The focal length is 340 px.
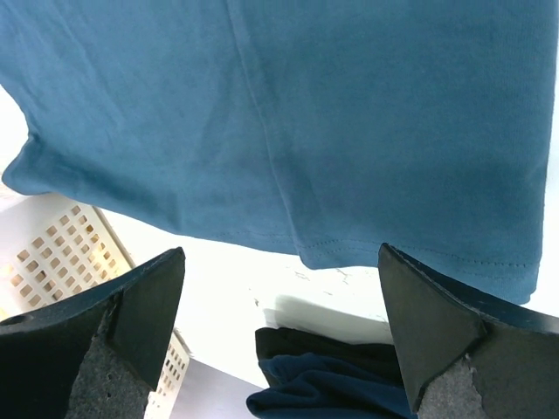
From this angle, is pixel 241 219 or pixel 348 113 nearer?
pixel 348 113

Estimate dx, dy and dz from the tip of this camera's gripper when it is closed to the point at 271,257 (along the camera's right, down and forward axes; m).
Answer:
(-0.008, 0.014, 0.091)

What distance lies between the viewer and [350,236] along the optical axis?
0.189m

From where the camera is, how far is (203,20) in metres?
0.155

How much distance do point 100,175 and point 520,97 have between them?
0.871 ft

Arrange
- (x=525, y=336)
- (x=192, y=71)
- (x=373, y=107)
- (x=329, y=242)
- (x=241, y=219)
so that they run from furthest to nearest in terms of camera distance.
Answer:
(x=241, y=219) → (x=329, y=242) → (x=192, y=71) → (x=373, y=107) → (x=525, y=336)

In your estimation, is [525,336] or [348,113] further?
[348,113]

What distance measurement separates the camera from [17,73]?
0.248m

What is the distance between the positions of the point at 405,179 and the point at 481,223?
0.037m

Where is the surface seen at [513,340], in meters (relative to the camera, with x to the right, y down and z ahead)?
(0.042, 0.024, 0.062)

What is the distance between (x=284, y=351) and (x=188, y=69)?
0.198m

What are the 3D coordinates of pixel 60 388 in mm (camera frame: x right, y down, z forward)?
(-44, 35, 67)

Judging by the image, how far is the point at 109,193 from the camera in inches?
10.03

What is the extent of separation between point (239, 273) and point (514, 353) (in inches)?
8.95

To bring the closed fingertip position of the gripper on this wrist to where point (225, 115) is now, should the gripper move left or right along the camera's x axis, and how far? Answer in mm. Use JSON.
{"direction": "left", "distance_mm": 30}

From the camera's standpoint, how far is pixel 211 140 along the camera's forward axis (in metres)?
0.198

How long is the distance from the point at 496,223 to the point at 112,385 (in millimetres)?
150

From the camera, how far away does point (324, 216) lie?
7.41 inches

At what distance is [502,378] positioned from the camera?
2.56 inches

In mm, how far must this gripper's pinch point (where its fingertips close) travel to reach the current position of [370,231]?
57

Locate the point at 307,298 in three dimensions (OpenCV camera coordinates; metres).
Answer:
(0.017, 0.064, 0.251)

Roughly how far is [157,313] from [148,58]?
139 millimetres

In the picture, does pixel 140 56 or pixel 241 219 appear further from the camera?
pixel 241 219

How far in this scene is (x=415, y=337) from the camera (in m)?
0.108

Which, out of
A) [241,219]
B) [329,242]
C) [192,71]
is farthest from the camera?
[241,219]

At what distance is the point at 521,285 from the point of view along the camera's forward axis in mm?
149

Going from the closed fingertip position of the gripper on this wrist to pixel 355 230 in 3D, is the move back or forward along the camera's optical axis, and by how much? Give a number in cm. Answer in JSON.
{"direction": "forward", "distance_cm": 3.5}
